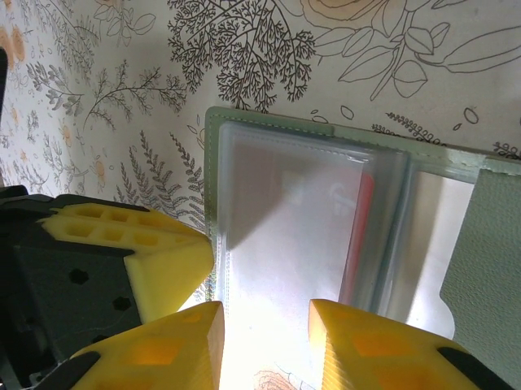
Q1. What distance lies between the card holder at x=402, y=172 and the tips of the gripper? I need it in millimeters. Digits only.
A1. 57

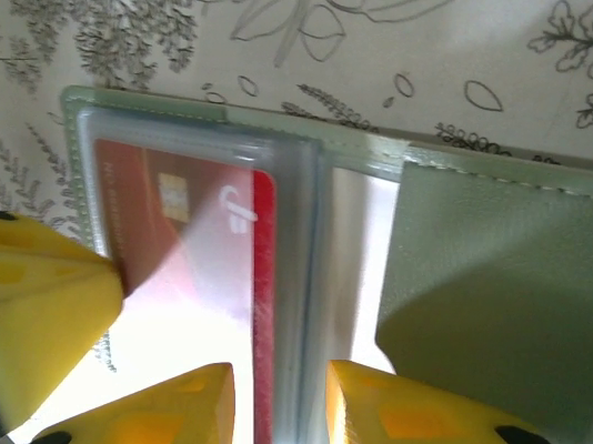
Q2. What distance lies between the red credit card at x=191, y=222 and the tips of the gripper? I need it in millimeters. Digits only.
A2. 40

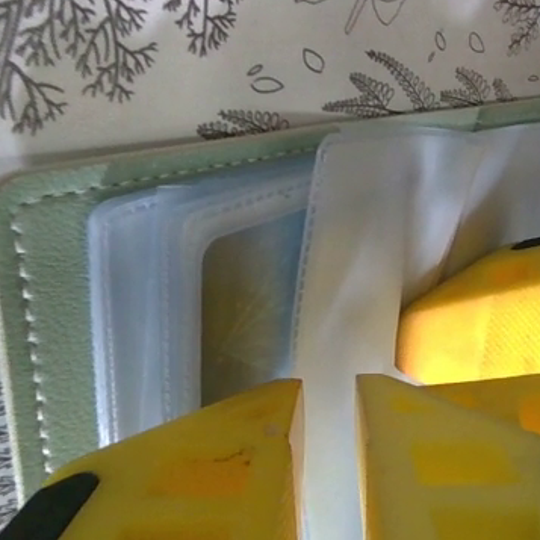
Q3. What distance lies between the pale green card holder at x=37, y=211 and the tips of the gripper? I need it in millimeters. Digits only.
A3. 53

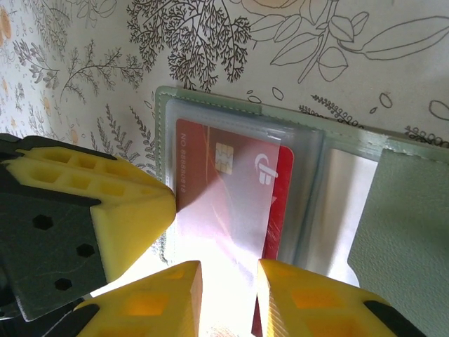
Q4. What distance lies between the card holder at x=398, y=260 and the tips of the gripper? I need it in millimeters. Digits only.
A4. 51

